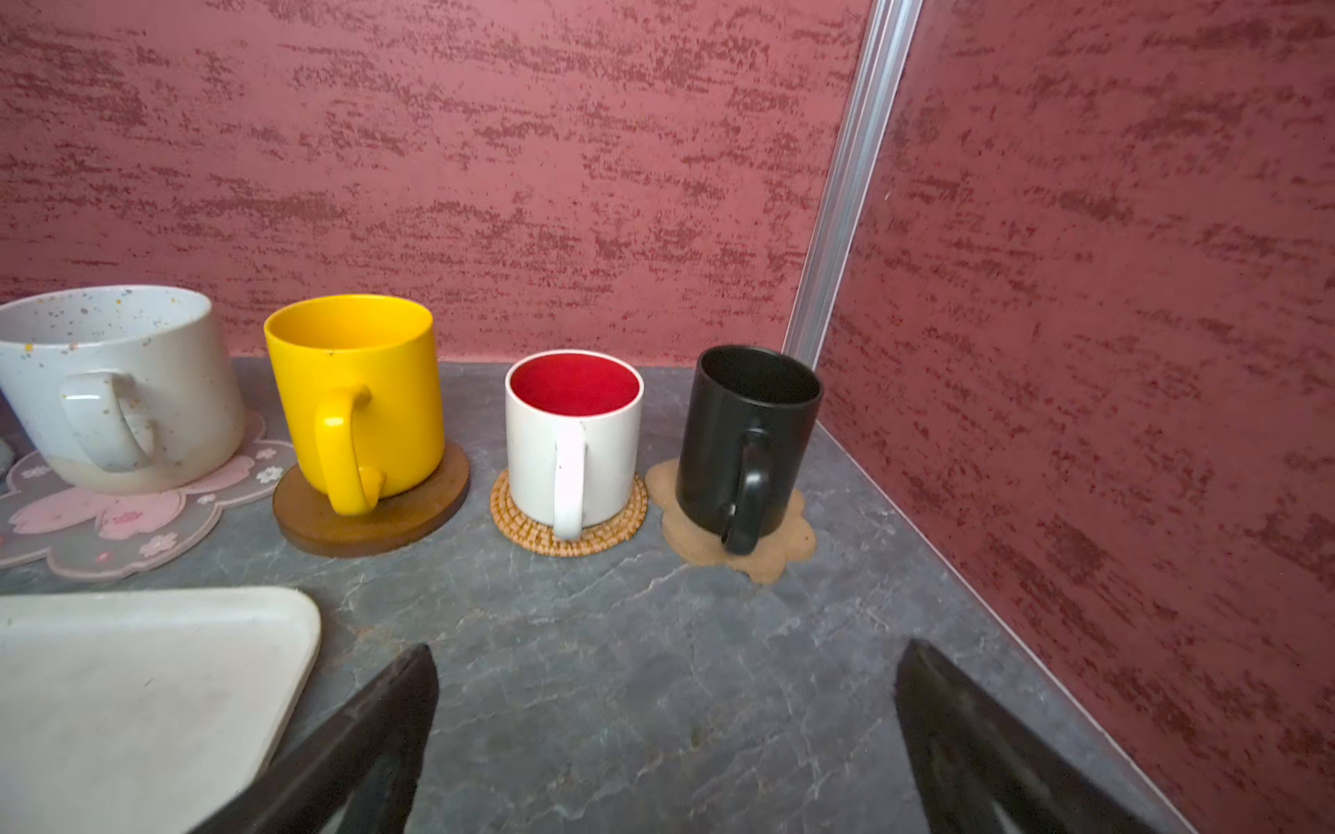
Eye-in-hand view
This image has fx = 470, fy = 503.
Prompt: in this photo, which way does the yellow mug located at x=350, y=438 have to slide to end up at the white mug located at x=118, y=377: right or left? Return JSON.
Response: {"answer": "left"}

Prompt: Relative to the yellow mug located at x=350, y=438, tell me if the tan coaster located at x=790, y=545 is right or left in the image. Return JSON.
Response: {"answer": "right"}

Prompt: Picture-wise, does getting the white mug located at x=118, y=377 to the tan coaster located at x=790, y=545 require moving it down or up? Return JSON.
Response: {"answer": "down"}

